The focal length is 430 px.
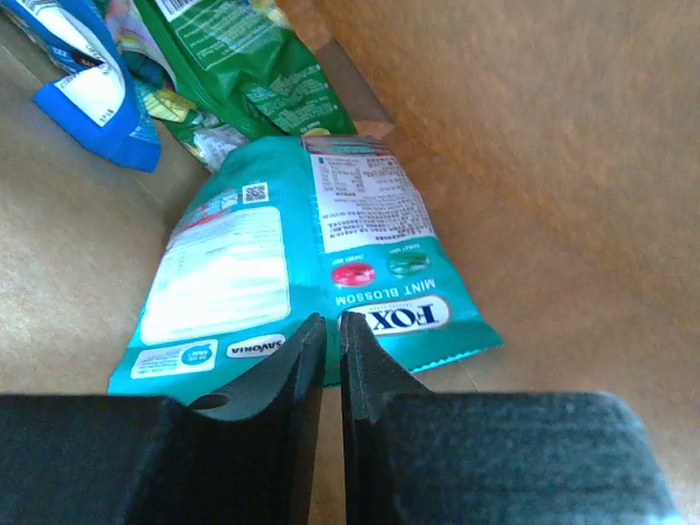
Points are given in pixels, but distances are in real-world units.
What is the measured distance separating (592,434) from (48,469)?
0.04 metres

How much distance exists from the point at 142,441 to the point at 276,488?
0.04 m

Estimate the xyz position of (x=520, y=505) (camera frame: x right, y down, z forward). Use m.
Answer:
(0.011, 0.016, 0.029)

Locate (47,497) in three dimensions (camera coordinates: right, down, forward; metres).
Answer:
(-0.021, 0.016, 0.029)

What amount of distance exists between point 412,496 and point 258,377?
0.06 m

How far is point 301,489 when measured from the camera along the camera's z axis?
0.09 m

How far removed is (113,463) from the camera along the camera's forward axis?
0.099 ft

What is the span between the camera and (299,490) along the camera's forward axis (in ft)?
0.29

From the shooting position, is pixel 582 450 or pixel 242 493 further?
pixel 242 493

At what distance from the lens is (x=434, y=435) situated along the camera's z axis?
32 millimetres

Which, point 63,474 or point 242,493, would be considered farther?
point 242,493

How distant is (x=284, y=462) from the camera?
0.07 metres

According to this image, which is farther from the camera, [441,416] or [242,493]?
[242,493]

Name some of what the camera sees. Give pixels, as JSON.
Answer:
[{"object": "teal snack packet", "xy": [273, 263]}, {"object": "blue-and-white packet", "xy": [93, 93]}, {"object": "green packet", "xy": [246, 66]}]

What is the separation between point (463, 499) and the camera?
0.03m

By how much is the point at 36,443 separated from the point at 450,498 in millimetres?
30

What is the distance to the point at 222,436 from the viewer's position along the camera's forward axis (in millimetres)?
43

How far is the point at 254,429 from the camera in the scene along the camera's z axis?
0.05m
